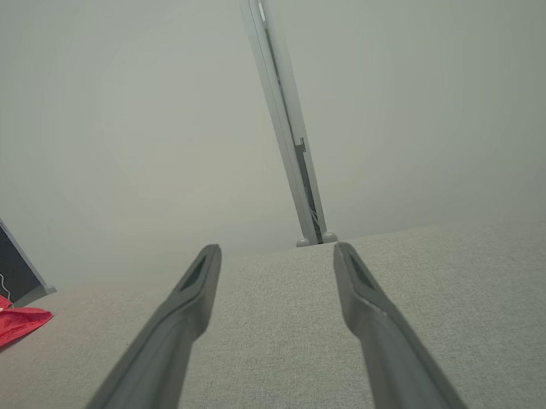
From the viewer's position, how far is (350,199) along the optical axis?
717 mm

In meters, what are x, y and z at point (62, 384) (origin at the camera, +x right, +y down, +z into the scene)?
(-0.236, 0.201, 0.301)

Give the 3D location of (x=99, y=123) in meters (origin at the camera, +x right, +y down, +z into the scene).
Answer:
(-0.451, -0.210, 0.713)

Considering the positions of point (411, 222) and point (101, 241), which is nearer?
point (411, 222)

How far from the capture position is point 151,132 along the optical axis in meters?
0.706

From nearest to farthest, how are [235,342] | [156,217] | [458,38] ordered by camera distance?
[235,342] → [458,38] → [156,217]

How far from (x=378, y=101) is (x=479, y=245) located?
38.4 centimetres

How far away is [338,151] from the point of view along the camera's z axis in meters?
0.670

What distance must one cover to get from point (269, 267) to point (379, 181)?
400 mm

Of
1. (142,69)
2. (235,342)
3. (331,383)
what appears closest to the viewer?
(331,383)

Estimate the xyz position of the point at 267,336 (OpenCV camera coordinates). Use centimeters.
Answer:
(-0.6, 13.5, 28.7)

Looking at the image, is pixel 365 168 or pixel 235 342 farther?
pixel 365 168

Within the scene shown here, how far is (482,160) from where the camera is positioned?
0.628 meters

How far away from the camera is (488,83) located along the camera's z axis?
564 millimetres

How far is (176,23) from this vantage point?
1.952 ft

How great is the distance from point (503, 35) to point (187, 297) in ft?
2.439

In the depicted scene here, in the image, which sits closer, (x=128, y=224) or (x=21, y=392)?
(x=21, y=392)

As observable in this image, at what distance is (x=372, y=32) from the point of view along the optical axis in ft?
1.837

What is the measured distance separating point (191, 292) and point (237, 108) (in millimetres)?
630

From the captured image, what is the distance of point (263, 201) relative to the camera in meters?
0.741

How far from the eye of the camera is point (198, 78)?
638mm

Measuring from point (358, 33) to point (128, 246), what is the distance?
0.842 meters

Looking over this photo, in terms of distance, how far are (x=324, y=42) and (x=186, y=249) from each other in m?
0.650
